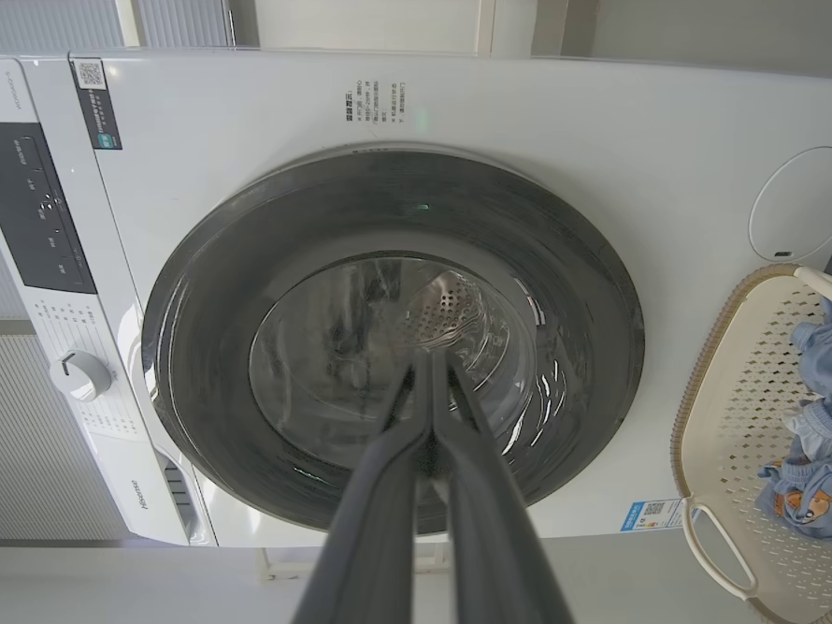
If you covered the left half of this photo with your hand, would most of the washing machine seen at (282, 215) still be visible?
Answer: no
Suppose the picture is rotated 270 degrees clockwise. Is the knob then in the bottom or top half?
Answer: bottom
